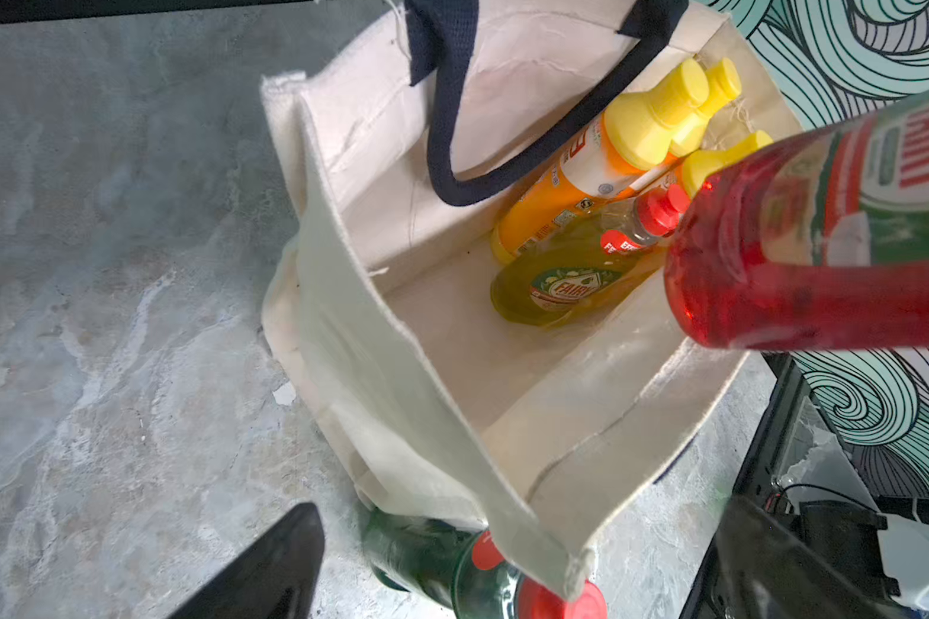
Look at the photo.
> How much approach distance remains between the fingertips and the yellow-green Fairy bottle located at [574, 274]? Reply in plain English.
Counting only the direction the gripper points, the yellow-green Fairy bottle located at [574, 274] is ahead of the jaw tips by 23.4 cm.
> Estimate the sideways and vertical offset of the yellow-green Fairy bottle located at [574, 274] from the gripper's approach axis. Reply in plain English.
In gripper coordinates, pointing the fingers straight at the yellow-green Fairy bottle located at [574, 274] calls for a shift of 4.4 cm to the right and 5.1 cm down.
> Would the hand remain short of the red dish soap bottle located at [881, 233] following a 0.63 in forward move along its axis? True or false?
true
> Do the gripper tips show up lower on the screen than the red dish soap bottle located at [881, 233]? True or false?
True.
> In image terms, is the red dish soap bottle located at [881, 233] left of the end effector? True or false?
false
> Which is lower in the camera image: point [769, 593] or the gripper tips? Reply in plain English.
Point [769, 593] is lower in the camera image.
